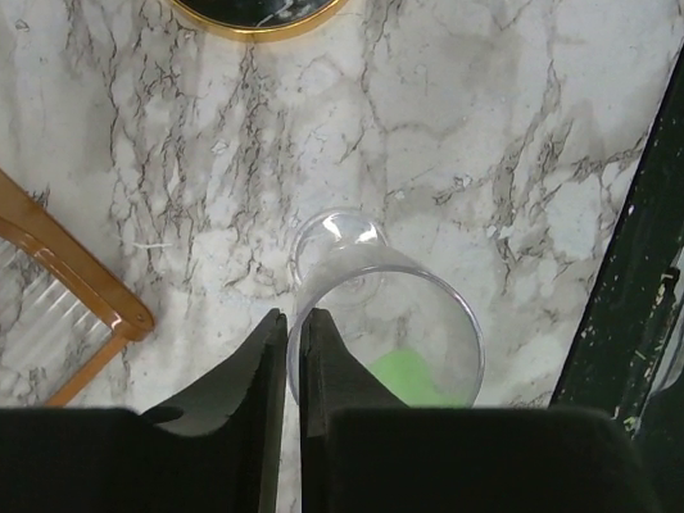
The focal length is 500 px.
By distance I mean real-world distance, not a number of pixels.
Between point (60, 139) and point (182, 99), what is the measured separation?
84 millimetres

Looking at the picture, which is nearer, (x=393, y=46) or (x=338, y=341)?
(x=338, y=341)

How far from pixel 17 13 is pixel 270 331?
1.033ft

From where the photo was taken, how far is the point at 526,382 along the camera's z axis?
36.3 cm

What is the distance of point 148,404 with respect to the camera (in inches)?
13.52

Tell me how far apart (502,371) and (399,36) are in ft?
0.785

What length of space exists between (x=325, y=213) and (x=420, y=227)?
0.065 meters

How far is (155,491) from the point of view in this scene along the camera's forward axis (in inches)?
1.33

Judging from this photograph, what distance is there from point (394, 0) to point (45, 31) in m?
0.224

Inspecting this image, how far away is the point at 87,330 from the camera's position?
0.334 meters

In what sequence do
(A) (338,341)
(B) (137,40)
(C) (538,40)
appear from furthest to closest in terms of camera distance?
1. (C) (538,40)
2. (B) (137,40)
3. (A) (338,341)

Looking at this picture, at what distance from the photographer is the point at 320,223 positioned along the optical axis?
33.8cm

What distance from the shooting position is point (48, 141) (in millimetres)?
318

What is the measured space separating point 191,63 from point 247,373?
0.920ft

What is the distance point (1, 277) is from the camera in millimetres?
325

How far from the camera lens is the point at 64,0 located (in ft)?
1.012

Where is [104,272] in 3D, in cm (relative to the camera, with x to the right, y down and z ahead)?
(-15.6, 1.1, 32.3)

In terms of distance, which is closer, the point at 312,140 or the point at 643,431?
the point at 312,140

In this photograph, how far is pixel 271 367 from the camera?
9.7 centimetres

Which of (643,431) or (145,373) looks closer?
(145,373)

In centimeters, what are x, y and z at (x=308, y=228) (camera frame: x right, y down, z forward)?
(-2.3, -1.8, 33.8)

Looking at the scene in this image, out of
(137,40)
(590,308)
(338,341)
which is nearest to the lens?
(338,341)

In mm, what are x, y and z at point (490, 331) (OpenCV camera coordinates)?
(104, 53, 357)
